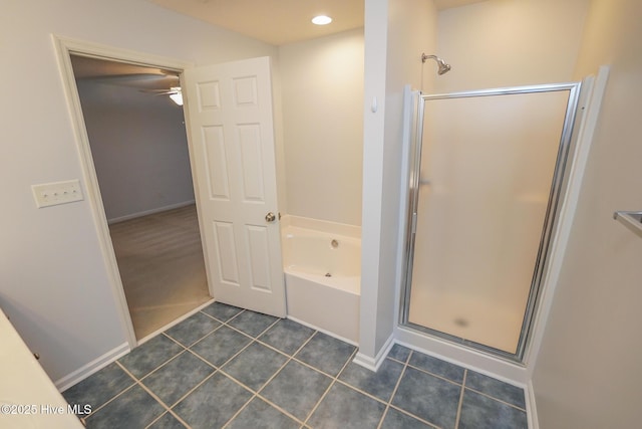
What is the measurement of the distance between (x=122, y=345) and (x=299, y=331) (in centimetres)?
122

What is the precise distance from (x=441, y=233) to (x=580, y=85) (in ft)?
3.29

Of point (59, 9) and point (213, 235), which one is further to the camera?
point (213, 235)

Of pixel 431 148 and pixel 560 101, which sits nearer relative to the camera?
pixel 560 101

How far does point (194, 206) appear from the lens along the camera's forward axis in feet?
19.9

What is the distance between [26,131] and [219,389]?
1715mm

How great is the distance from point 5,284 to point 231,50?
215cm

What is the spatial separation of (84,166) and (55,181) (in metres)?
0.16

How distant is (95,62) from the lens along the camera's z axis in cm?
287

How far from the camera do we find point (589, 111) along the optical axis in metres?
1.20

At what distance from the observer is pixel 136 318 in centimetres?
229

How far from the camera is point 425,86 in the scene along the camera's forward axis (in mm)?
2006

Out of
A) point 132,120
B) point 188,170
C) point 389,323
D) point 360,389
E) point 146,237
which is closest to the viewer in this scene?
point 360,389

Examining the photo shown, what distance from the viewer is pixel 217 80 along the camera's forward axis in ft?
6.45

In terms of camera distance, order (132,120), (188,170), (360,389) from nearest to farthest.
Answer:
(360,389) → (132,120) → (188,170)

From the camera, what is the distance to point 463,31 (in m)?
2.05

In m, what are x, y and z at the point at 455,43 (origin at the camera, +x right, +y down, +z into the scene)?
(1.01, -1.28, 2.09)

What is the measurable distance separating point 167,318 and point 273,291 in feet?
3.00

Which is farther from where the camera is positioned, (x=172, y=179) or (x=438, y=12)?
(x=172, y=179)

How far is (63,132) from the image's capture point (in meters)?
1.52

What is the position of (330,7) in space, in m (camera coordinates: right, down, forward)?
(0.07, -1.43, 1.92)

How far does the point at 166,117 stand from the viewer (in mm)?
5523

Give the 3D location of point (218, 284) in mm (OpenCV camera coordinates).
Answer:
(-912, 623, 2463)
